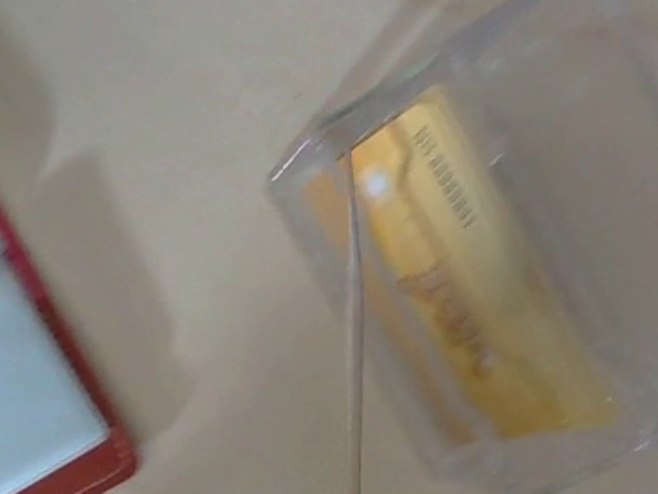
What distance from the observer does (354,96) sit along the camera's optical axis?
0.207 m

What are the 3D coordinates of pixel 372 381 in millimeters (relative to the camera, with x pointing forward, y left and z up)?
(208, -13, -40)

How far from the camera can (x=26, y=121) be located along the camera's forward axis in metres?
0.209

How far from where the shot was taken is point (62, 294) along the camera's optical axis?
0.210m

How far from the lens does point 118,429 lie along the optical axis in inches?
8.11

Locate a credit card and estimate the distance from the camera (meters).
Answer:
(469, 296), 0.168 meters

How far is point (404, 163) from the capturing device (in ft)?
0.551

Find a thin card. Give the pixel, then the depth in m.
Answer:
[352,359], 0.207 m

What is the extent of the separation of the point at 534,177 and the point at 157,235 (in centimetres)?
11.1

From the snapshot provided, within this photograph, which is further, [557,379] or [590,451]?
[590,451]

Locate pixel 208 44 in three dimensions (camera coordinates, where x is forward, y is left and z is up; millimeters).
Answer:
(207, 34, 58)

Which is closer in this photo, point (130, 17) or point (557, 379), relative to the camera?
point (557, 379)

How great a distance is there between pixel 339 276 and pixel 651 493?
0.115 m

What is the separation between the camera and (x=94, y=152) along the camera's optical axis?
209 mm

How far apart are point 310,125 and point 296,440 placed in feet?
0.304

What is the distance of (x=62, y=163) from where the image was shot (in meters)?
0.209

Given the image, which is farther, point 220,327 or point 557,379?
point 220,327

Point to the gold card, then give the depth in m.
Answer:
(496, 323), 0.165 m

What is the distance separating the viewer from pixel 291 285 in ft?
0.682

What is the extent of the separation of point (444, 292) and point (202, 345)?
7.7 centimetres
